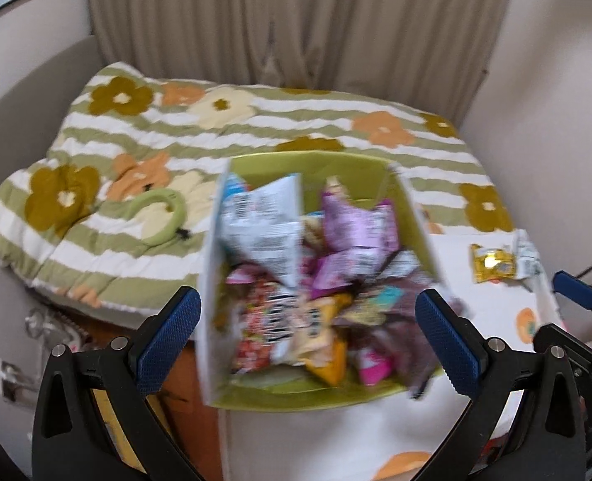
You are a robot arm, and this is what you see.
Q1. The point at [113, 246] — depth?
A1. Approx. 536 mm

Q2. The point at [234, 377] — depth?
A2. Approx. 253 mm

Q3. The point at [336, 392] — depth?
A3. Approx. 232 mm

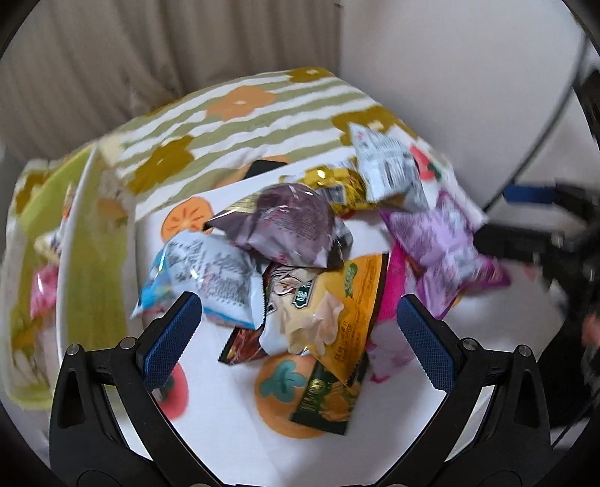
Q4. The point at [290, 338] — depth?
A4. Approx. 141 mm

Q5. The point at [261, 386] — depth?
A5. Approx. 182 mm

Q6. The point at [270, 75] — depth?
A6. Approx. 955 mm

